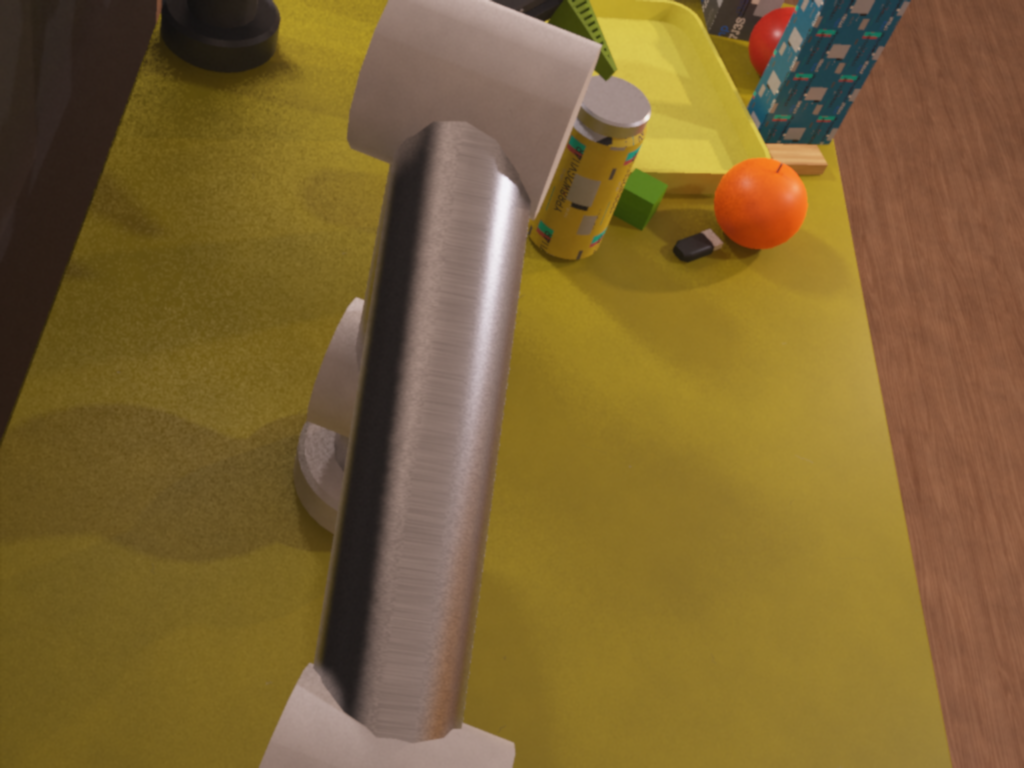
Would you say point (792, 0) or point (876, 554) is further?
point (792, 0)

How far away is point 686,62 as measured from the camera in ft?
4.358

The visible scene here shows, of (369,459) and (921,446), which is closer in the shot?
(369,459)

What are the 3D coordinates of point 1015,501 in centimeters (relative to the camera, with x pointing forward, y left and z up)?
(206.5, -80.9, -18.9)

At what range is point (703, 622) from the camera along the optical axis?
0.904m

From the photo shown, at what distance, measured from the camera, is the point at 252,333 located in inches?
38.06

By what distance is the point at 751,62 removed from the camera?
1335 mm

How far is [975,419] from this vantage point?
7.094 ft

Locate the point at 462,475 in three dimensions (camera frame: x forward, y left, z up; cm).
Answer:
(54.2, 2.1, -3.9)

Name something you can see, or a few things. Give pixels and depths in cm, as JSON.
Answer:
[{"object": "cube", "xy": [639, 199], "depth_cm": 112.9}, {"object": "plug", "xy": [697, 246], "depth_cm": 113.5}]

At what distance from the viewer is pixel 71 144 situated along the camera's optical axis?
3.871ft

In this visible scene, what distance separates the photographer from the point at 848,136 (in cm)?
259.1

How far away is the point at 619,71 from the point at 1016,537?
114.2 centimetres

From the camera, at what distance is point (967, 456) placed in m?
2.102

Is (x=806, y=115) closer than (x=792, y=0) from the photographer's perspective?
Yes

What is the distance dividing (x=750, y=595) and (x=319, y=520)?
1.032 ft

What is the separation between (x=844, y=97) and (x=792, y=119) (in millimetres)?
54

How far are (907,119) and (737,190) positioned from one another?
172.3 centimetres
